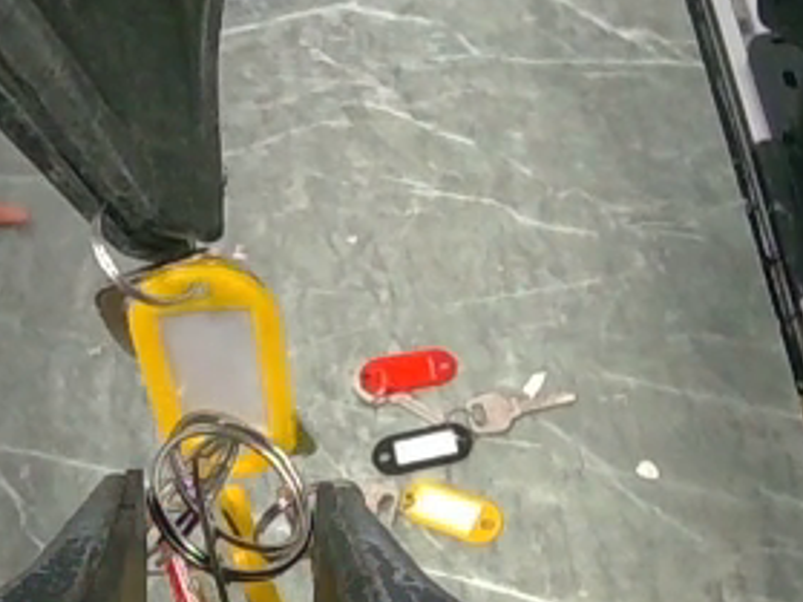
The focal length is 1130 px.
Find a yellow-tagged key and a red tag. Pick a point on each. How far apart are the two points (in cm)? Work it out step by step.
Yellow-tagged key: pixel (444, 508), depth ≈ 52.7 cm
Red tag: pixel (418, 370), depth ≈ 57.9 cm
Difference across the image ≈ 6.5 cm
Depth difference = 57.9 − 52.7 = 5.2 cm
Straight-line distance = √(difference across the image² + depth difference²) = √(6.5² + 5.2²) = 8.3 cm
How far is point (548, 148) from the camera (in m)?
0.66
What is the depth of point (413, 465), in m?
0.55
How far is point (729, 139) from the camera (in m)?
0.63
